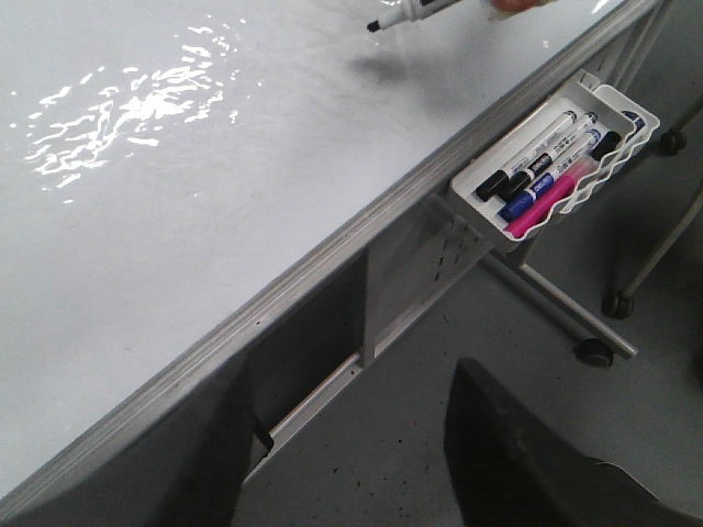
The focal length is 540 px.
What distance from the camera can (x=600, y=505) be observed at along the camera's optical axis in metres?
0.07

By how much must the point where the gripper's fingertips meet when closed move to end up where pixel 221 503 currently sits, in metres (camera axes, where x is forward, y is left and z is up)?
(-0.026, 0.021, -0.010)

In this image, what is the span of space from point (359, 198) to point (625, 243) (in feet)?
3.76

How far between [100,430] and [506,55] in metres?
0.32

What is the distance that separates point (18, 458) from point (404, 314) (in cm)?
52.2

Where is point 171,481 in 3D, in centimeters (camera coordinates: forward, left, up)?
(6.9, 2.3, -3.0)

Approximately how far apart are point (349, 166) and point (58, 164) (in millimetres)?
143

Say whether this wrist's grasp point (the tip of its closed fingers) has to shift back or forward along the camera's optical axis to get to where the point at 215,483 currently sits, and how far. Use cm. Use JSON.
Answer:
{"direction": "back", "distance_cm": 3.0}

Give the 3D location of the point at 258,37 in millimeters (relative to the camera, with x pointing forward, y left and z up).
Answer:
(264, 45, 99)

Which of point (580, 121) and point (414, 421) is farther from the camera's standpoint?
point (414, 421)

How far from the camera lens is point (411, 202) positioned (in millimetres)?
327

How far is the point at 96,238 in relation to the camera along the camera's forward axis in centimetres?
23.8

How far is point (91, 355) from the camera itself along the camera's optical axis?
24.5cm

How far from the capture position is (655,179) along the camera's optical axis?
1359 millimetres

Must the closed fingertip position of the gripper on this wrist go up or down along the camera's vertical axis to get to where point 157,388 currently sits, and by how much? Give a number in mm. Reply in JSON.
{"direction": "down", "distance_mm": 37}

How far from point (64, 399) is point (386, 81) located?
0.23 metres

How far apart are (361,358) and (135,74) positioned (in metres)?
0.49

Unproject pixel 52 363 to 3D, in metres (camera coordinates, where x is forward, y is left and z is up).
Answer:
(0.236, 0.129, -0.053)

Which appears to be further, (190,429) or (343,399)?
(343,399)

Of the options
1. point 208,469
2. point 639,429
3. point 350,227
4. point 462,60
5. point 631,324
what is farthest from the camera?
point 631,324

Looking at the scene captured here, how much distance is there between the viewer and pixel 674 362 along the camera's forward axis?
113.9 centimetres

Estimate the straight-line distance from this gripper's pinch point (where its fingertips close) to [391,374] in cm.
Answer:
103.7

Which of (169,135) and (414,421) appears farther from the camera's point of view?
(414,421)

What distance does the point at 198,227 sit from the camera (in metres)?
0.26

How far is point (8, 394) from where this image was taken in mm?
227

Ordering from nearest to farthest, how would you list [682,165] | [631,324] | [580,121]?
1. [580,121]
2. [631,324]
3. [682,165]

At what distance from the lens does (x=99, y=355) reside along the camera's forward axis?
24.8 cm
